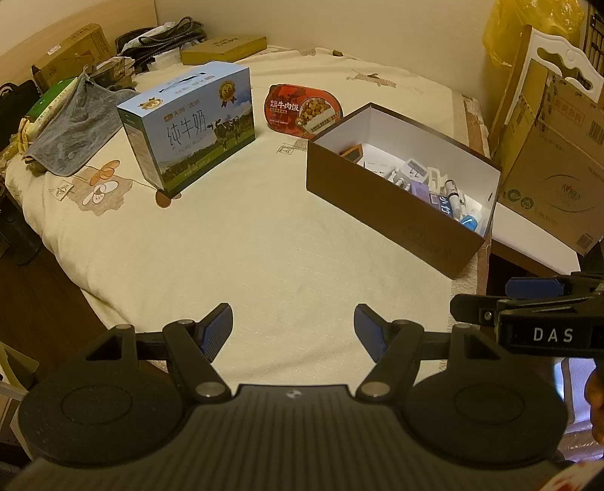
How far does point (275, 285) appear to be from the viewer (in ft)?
1.433

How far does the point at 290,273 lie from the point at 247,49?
120.0 centimetres

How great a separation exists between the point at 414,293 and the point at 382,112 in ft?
1.351

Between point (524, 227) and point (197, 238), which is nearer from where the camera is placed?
point (197, 238)

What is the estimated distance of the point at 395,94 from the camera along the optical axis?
882mm

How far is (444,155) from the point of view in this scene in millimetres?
540

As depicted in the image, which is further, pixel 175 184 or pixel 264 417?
pixel 175 184

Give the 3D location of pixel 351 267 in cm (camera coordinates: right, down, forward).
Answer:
(9.5, 4.4, 45.6)

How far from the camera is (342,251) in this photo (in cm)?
47.6

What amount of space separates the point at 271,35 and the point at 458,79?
949 mm

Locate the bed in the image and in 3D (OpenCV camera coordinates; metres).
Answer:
[264,246], at (-0.050, 0.009, 0.482)

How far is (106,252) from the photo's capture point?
0.472m

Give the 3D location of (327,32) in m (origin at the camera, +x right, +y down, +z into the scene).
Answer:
(0.164, -0.988, 1.066)

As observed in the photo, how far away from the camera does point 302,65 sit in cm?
102.3

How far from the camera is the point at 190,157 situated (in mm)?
540

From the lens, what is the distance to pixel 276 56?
1.100 metres

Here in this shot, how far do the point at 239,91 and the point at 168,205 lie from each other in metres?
0.289

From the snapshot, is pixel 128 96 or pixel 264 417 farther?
pixel 128 96
